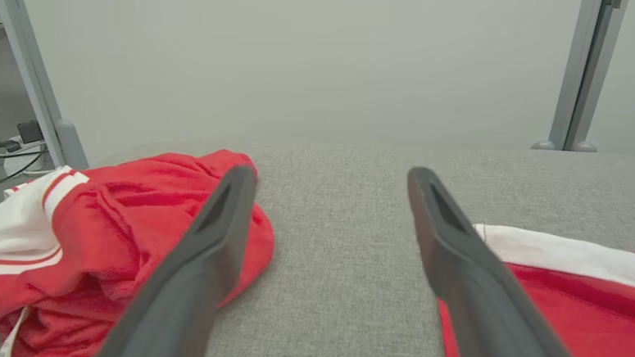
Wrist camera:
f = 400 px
(1) Determine whether point (x=11, y=206) or point (x=496, y=293) is closer to the camera.
Solution: point (x=496, y=293)
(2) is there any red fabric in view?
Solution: yes, there is
(3) Now determine: the metal frame leg near (x=16, y=24) or point (x=266, y=338), which is farther from the camera?
Solution: the metal frame leg near (x=16, y=24)
(4) Is point (x=505, y=124) at a shallower depth than point (x=216, y=263)? Write 1 for yes and 0 for no.
Solution: 0
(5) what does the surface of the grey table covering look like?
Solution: it has a fine, speckled grey texture.
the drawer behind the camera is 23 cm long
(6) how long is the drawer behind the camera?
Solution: the drawer is 23 cm long.
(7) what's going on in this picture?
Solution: two dark gripper fingers reach over a speckled grey surface with a crumpled red and white cloth on the left and another red and white cloth on the right.
(8) How far from the camera would you say point (x=626, y=2) is? Use metres.
Solution: about 0.547m
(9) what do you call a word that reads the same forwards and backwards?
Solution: a palindrome
